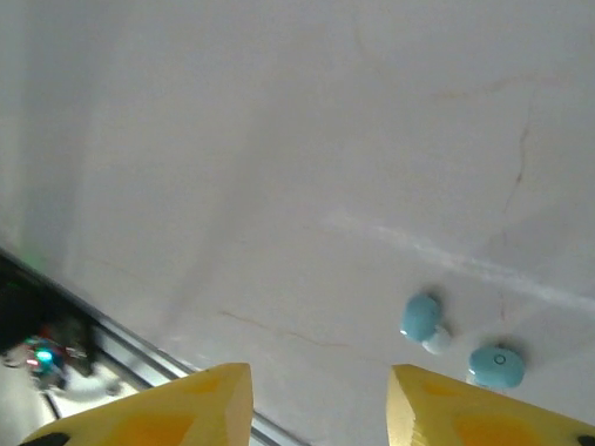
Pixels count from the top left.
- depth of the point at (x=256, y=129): 23.1 cm
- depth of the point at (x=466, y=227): 18.2 cm
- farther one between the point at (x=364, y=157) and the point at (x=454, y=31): The point at (x=364, y=157)
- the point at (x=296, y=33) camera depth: 20.1 cm
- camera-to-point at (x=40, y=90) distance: 34.4 cm
